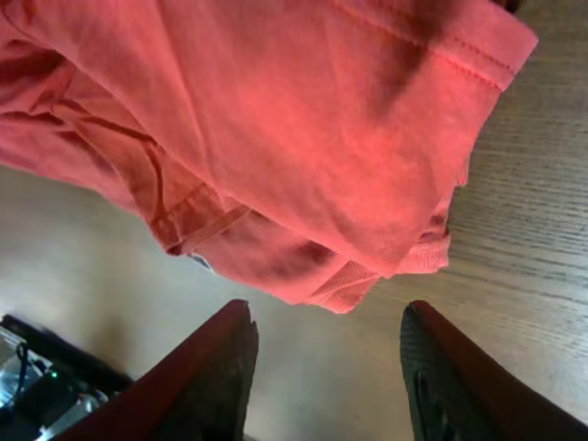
The estimated depth of the spot at (371, 238) from the camera is 15 cm.
The spot at (173, 232) has a depth from the camera of 21 cm.
The vector from the spot at (173, 232) to the spot at (229, 96) has a length of 10 cm.
The actual distance between the spot at (540, 124) and the spot at (491, 226) is close to 5 cm.
In this image, the depth of the spot at (309, 360) is roughly 30 cm.
The segment joining the spot at (544, 241) and the spot at (371, 238) has a length of 8 cm.
The spot at (544, 241) appears at a camera distance of 16 cm.
